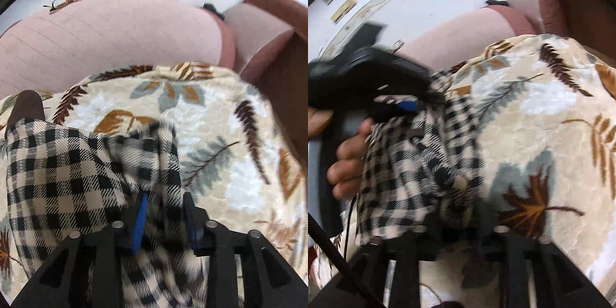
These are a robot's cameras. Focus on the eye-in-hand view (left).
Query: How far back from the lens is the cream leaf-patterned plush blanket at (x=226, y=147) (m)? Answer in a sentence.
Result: The depth of the cream leaf-patterned plush blanket at (x=226, y=147) is 0.254 m.
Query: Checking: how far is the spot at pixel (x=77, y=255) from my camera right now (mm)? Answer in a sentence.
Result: In camera coordinates, the spot at pixel (x=77, y=255) has a depth of 52 mm.
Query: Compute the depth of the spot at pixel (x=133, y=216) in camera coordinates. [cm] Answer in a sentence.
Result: Measured from the camera, the spot at pixel (x=133, y=216) is 8.5 cm away.
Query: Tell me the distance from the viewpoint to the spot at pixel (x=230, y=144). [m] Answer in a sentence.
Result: The spot at pixel (x=230, y=144) has a depth from the camera of 0.260 m.
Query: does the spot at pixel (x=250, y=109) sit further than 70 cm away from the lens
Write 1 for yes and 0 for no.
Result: 0
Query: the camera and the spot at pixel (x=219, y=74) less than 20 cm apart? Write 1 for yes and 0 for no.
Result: 0
